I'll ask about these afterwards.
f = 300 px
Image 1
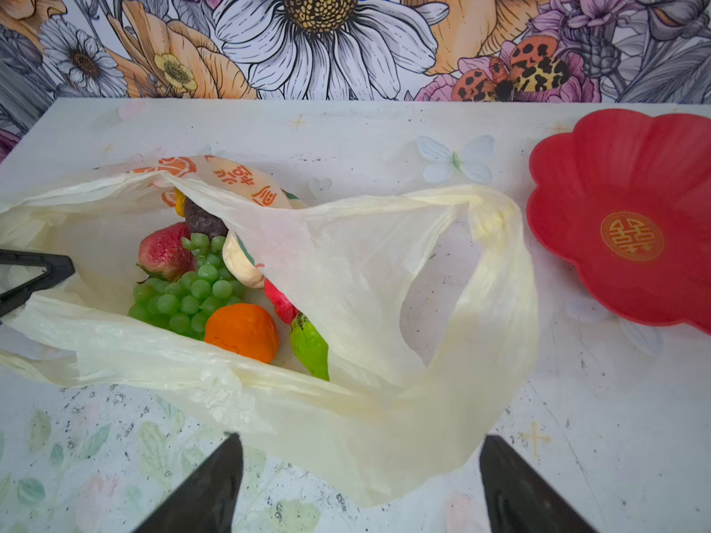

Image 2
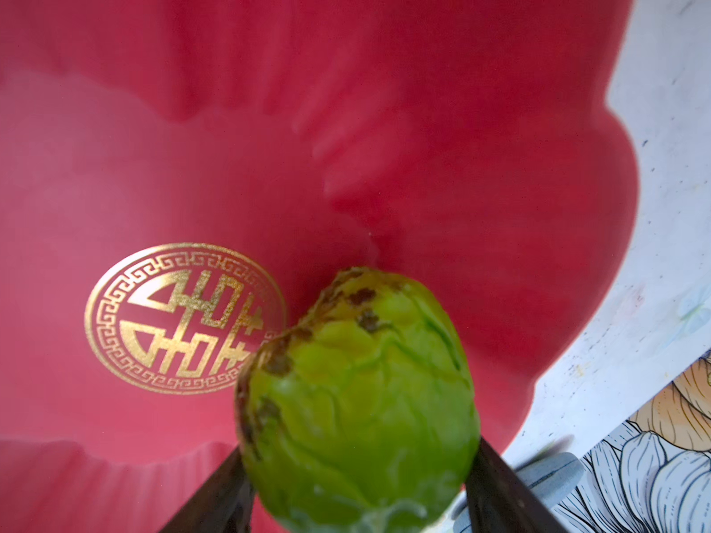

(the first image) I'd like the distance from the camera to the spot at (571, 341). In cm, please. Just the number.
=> 28.2
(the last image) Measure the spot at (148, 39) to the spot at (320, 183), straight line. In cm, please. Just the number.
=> 4.9
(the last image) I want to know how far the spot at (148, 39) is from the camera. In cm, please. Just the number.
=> 6.7
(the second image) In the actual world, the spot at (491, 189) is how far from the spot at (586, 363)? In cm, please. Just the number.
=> 25.3
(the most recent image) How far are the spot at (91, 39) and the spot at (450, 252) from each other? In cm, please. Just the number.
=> 10.4
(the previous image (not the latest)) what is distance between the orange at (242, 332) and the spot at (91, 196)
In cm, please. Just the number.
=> 15.8
